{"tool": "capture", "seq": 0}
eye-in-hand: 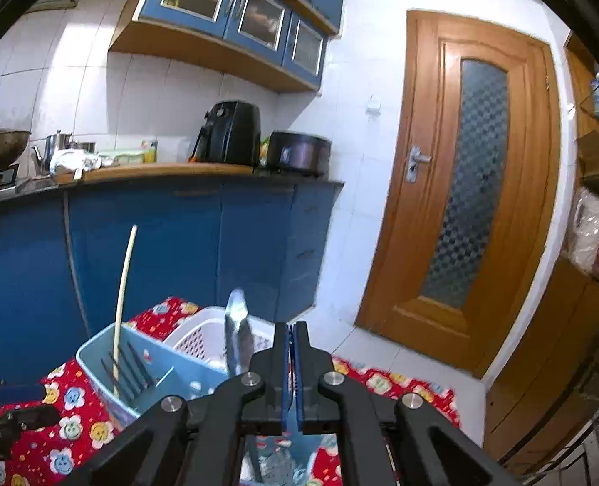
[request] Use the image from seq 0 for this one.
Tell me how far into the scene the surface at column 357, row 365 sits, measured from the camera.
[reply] 37.7 cm.
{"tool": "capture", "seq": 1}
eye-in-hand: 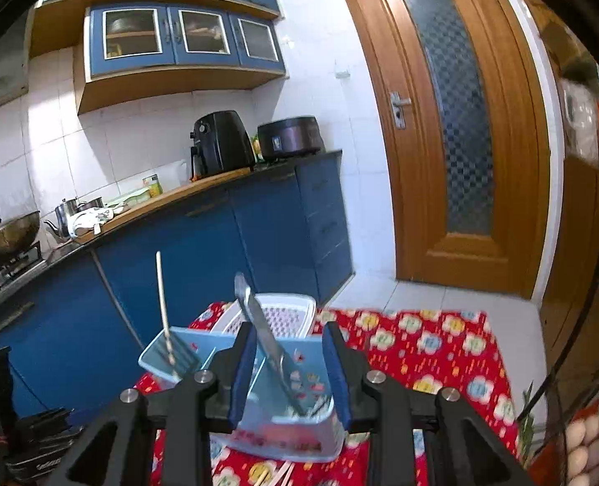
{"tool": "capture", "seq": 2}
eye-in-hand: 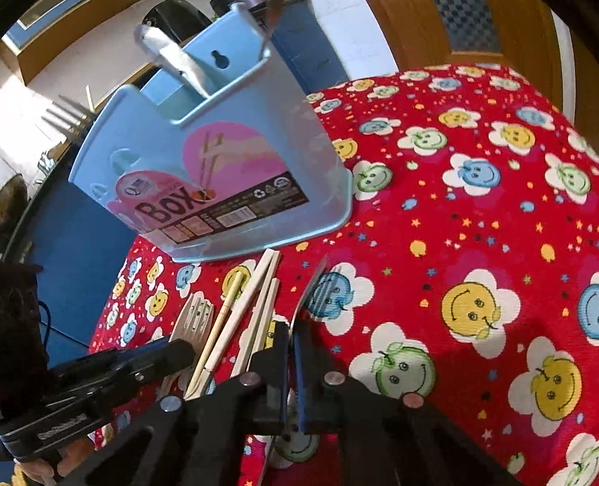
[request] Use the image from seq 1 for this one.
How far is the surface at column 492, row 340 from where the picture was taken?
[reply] Somewhere near 28.5 cm.
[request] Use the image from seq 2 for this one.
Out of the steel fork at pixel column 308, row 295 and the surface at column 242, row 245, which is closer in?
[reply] The steel fork at pixel column 308, row 295 is closest.
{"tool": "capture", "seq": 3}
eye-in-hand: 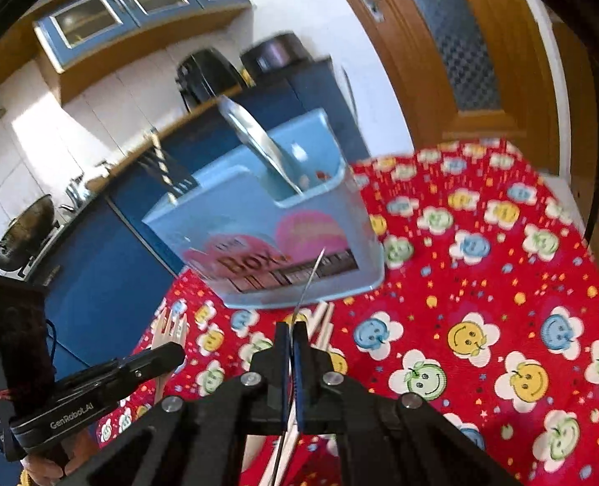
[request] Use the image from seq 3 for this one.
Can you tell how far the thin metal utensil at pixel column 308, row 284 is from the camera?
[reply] Its depth is about 21.6 cm.
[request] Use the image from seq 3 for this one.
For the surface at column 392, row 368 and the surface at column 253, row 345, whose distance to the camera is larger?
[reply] That would be the surface at column 253, row 345.
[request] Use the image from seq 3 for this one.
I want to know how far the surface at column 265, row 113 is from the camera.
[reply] The surface at column 265, row 113 sits about 87.4 cm away.
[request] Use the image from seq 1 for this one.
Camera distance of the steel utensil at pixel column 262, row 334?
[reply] Looks like 20.9 cm.
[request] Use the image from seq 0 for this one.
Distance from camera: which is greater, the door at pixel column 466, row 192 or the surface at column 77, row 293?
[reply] The door at pixel column 466, row 192 is further away.
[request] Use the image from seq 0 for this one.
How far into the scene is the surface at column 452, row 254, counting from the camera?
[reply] I'd say 109.0 cm.
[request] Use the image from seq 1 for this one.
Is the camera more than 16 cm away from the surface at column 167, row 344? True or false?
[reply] True.
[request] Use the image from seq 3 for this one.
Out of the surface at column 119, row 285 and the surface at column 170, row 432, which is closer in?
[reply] The surface at column 170, row 432 is nearer.
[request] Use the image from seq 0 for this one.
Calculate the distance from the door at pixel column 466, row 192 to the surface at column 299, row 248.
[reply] Somewhere around 87.5 cm.
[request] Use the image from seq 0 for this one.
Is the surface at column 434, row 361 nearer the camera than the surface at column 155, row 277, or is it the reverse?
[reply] Going with the surface at column 155, row 277.
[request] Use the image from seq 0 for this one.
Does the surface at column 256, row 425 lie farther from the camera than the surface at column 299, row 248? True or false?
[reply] False.
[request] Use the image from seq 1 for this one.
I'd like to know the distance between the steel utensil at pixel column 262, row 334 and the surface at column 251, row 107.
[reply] approx 164.3 cm
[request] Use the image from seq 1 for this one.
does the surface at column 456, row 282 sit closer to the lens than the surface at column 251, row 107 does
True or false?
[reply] True.
